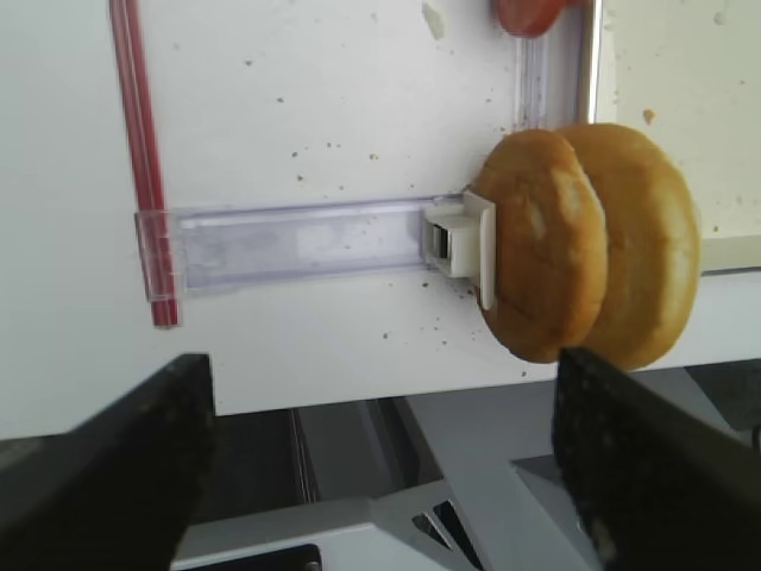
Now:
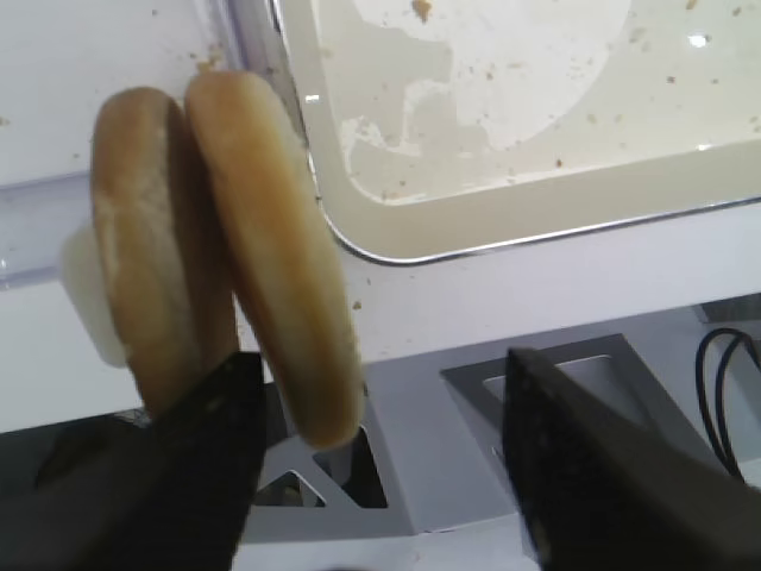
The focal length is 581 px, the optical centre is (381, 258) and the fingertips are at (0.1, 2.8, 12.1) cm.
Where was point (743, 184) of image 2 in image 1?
out of view
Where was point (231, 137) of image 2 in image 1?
[638, 145]
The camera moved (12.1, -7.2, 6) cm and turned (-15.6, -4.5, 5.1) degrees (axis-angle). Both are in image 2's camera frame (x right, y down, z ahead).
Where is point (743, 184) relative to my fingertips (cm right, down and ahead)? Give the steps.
Same point in image 1: out of view, so can't triangulate
Estimated depth ~ 19.2 cm
Right of the camera ~ 11.8 cm
Down from the camera ~ -2.4 cm
Offset = (right, down, depth) - fingertips = (11.8, -2.4, 19.2) - (0.1, 2.8, 12.1) = (11.7, -5.2, 7.1) cm
Between the fingers? no
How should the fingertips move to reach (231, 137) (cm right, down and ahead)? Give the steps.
Same point in image 1: (638, 145)
Lens distortion: small
Without the rotation = (638, 145) rotated by (15.6, 4.5, -5.1) degrees = (706, -71)
Shift in x = 706 - 231 = 475 px
Pixels from centre = 706 - 381 = 325 px
Depth = (focal length * move right - pixels from centre * move ahead) / shift = (581 * 12.1 - 325 * 6) / 475 = (7030.1 - 1950) / 475 = 5080.1 / 475 = 10.7 cm
Right of the camera = (x - centre x) * depth / focal length = (231 - 381) * 10.7 / 581 = -2.8 cm
Down from the camera = (y - centre y) * depth / focal length = (137 - 258) * 10.7 / 581 = -2.2 cm
Offset = (right, down, depth) - fingertips = (-2.8, -2.2, 10.7) - (0.1, 2.8, 12.1) = (-2.9, -5.0, -1.4) cm
Between the fingers? no
